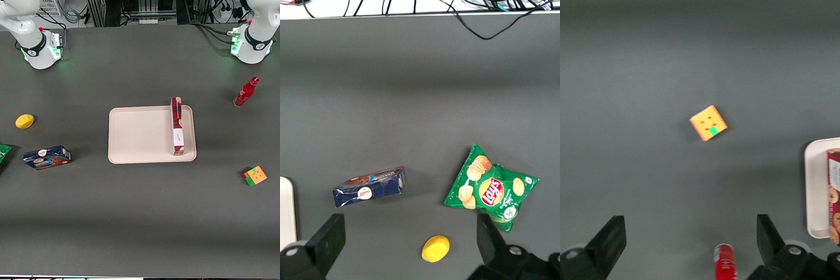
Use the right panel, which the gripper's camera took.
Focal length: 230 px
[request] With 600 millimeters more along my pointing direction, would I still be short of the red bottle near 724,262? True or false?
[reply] False.
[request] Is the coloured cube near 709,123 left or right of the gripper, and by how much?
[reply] Right 22 millimeters.
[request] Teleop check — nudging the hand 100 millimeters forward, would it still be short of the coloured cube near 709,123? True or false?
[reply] True.
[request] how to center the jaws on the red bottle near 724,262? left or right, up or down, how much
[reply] Right 57 millimeters / down 276 millimeters.
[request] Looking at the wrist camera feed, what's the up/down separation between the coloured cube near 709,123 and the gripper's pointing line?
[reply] Up 41 millimeters.
